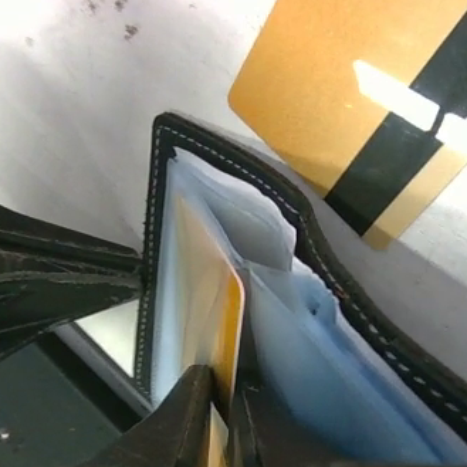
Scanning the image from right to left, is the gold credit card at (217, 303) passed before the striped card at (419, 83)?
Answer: No
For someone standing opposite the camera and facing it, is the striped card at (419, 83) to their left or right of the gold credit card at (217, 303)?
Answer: Left
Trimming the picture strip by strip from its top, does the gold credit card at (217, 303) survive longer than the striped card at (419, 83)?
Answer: Yes
